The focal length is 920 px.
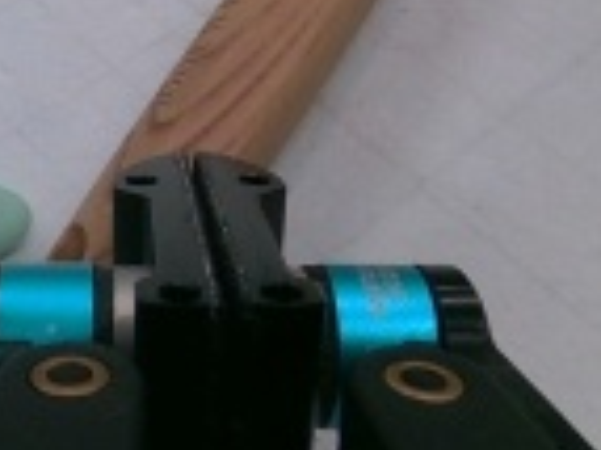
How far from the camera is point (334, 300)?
0.269 feet

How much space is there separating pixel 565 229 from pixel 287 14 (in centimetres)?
5.0

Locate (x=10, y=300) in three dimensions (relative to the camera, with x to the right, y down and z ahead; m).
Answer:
(-0.025, 0.007, 0.077)

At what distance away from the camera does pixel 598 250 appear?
0.456ft

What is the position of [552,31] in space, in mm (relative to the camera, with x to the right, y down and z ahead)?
(41, -32, 163)

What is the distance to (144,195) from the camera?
9.1cm

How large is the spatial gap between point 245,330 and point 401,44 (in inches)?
3.64

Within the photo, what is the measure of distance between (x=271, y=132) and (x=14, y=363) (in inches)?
2.35

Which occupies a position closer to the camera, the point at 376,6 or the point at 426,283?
the point at 426,283

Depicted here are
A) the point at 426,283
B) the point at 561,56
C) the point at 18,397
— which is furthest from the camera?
the point at 561,56

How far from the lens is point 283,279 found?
0.08m

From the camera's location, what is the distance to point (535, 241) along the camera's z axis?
5.45 inches

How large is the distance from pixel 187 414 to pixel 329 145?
74mm

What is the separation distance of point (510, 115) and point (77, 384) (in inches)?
3.96

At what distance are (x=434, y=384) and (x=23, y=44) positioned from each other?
102mm

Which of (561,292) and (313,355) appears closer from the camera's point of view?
(313,355)

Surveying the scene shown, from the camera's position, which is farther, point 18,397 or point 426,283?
point 426,283

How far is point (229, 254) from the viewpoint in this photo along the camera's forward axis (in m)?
0.08

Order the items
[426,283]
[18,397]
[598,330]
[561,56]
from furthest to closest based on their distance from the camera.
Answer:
[561,56] > [598,330] > [426,283] > [18,397]

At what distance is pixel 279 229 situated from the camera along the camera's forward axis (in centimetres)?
9.6

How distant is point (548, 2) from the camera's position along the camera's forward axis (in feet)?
0.55

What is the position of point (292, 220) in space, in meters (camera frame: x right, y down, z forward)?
(-0.002, -0.001, 0.131)

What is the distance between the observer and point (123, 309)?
7.8 centimetres
